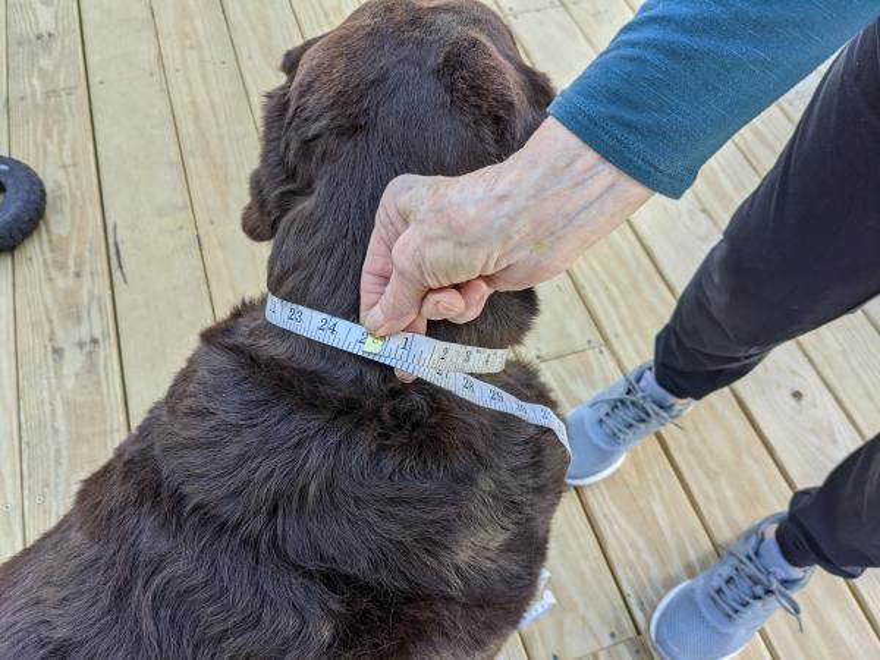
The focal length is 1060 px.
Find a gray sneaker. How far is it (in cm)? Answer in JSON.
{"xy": [618, 424], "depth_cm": 138.8}
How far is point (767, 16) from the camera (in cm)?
72.8
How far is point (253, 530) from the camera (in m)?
0.914
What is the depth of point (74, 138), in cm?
166.6
